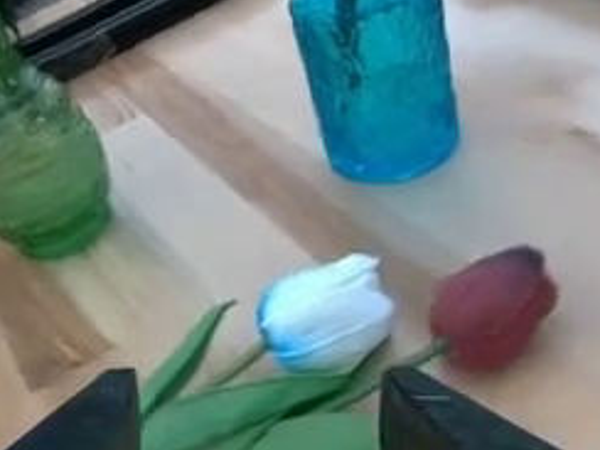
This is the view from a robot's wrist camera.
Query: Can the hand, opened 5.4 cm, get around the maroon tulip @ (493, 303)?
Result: Yes
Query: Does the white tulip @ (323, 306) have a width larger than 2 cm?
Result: Yes
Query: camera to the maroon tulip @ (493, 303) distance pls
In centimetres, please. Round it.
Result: 25 cm
